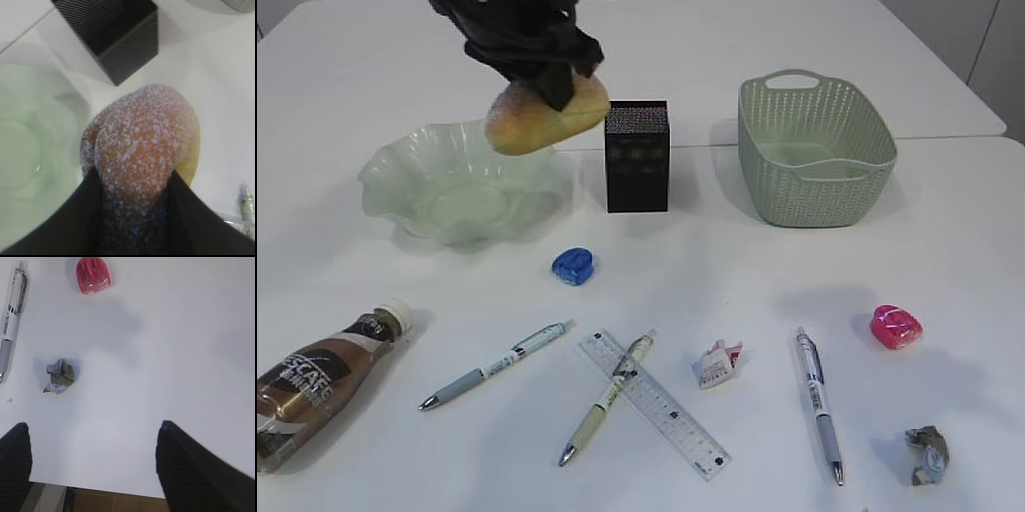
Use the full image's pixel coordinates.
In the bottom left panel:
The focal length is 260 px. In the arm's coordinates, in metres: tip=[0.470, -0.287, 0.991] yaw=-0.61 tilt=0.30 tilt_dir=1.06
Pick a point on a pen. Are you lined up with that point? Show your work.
Pen: at (10, 326)
Going straight down, the gripper lands at: (94, 373)
Gap right in the image ≈ -0.100 m
Gap up in the image ≈ 0.057 m
Image right, in the arm's axes = (cos(yaw), sin(yaw)) = (cos(-0.61), sin(-0.61)) = (0.820, -0.573)
Image up, in the arm's axes = (-sin(yaw), cos(yaw)) = (0.573, 0.820)
Move = gap right × image right + gap up × image up = -0.100 × (0.820, -0.573) + 0.057 × (0.573, 0.820) = (-0.049, 0.104) m
Goal = tip + move = (0.470, -0.287) + (-0.049, 0.104) = (0.421, -0.183) m
Length of the move = √((-0.049)² + 0.104²) = 0.115 m
Lined up (within 0.02 m)? 0.115 ≥ 0.02, so no
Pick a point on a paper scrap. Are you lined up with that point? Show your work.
Paper scrap: at (60, 376)
Going straight down, the gripper lands at: (94, 373)
Gap right in the image ≈ -0.038 m
Gap up in the image ≈ 0.000 m
Image right, in the arm's axes = (cos(yaw), sin(yaw)) = (cos(-0.61), sin(-0.61)) = (0.820, -0.573)
Image up, in the arm's axes = (-sin(yaw), cos(yaw)) = (0.573, 0.820)
Move = gap right × image right + gap up × image up = -0.038 × (0.820, -0.573) + 0.000 × (0.573, 0.820) = (-0.031, 0.022) m
Goal = tip + move = (0.470, -0.287) + (-0.031, 0.022) = (0.439, -0.265) m
Length of the move = √((-0.031)² + 0.022²) = 0.038 m
Lined up (within 0.02 m)? 0.038 ≥ 0.02, so no
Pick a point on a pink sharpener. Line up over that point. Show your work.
Pink sharpener: at (93, 274)
Going straight down, the gripper lands at: (94, 373)
Gap right in the image ≈ -0.001 m
Gap up in the image ≈ 0.116 m
Image right, in the arm's axes = (cos(yaw), sin(yaw)) = (cos(-0.61), sin(-0.61)) = (0.820, -0.573)
Image up, in the arm's axes = (-sin(yaw), cos(yaw)) = (0.573, 0.820)
Move = gap right × image right + gap up × image up = -0.001 × (0.820, -0.573) + 0.116 × (0.573, 0.820) = (0.066, 0.096) m
Goal = tip + move = (0.470, -0.287) + (0.066, 0.096) = (0.536, -0.191) m
Length of the move = √(0.066² + 0.096²) = 0.116 m
Lined up before moving (within 0.02 m)? 0.116 ≥ 0.02, so no
